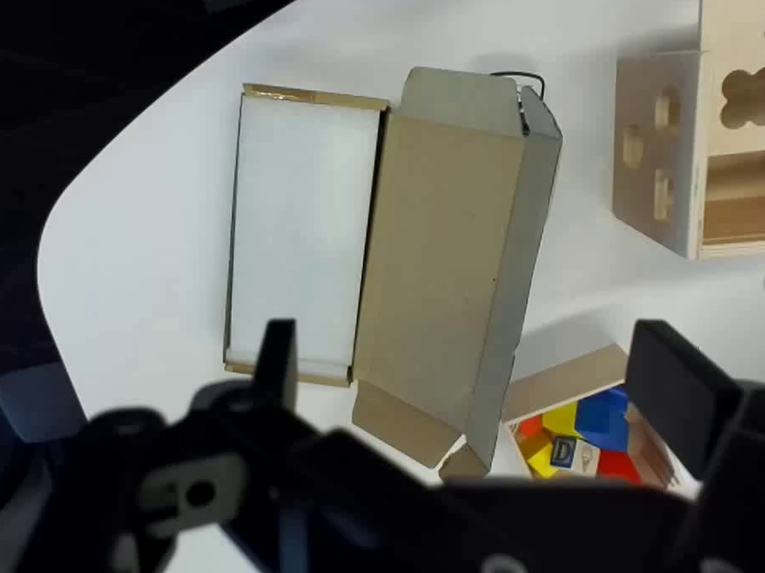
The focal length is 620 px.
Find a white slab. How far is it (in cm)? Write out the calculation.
Position in the image: (307, 228)
Opposite edges: (230, 226), (365, 244)
Span in pixels = sqrt((365 - 230)^2 + (244 - 226)^2) = 136 px
Actual span ≈ 12.0 cm
Distance from the camera = focal length * actual span / span in pixels = 620 * 12.0 / 136 = 54.7 cm
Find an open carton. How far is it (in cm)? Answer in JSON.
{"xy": [437, 254], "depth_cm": 48.7}
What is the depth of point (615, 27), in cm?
51.9
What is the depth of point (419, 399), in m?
0.524
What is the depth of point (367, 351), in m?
0.570
